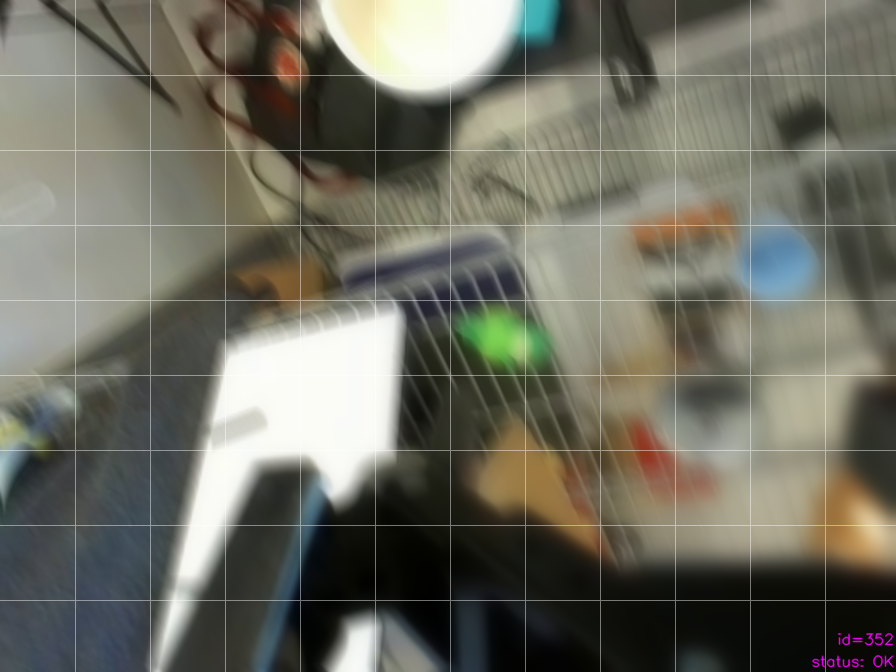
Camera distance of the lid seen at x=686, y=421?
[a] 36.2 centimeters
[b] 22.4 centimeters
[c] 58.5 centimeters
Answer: [c] 58.5 centimeters
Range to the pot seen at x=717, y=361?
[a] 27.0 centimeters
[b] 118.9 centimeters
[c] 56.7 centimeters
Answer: [c] 56.7 centimeters
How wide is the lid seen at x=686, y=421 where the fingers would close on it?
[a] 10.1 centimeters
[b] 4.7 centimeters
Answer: [a] 10.1 centimeters
